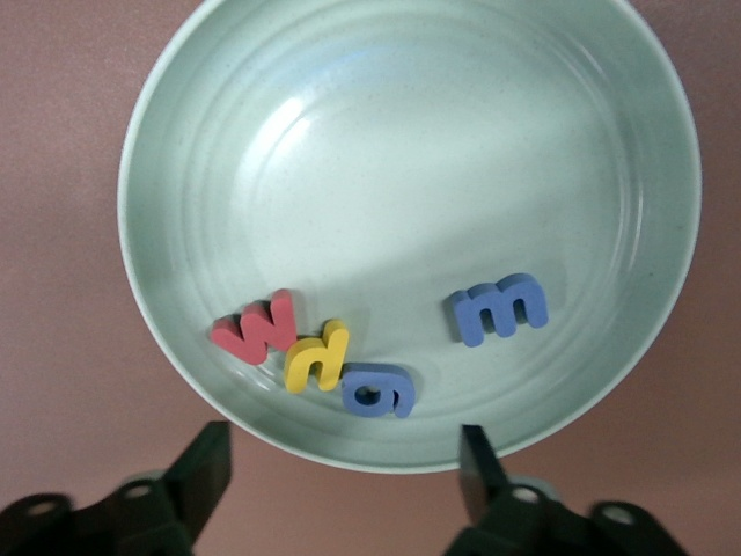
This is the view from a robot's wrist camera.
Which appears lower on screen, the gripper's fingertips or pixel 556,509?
pixel 556,509
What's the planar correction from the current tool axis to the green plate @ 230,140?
4.2 cm to the left / 11.3 cm up
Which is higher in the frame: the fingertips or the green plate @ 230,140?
the green plate @ 230,140
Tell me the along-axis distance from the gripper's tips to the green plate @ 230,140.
0.8 cm
